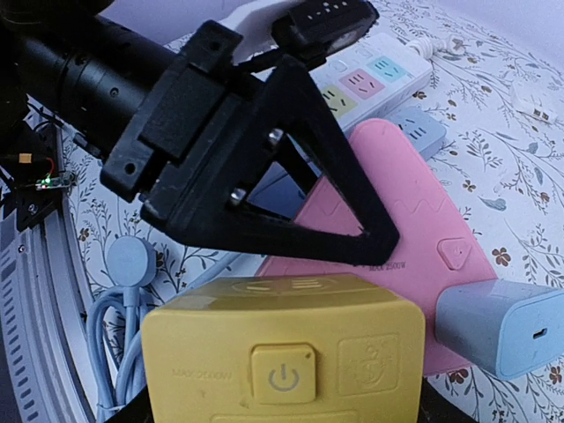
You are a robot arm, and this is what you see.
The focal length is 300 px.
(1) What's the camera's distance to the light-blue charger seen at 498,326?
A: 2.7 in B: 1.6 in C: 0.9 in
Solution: A
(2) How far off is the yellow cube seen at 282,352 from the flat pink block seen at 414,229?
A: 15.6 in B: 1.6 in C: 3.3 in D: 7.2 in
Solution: C
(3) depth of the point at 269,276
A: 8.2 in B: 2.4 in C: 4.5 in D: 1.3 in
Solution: C
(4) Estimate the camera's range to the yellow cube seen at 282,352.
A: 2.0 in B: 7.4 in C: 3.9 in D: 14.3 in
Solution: A
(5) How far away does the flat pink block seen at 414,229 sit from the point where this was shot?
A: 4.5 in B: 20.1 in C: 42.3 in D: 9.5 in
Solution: A
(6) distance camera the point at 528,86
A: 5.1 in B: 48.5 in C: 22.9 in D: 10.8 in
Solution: D
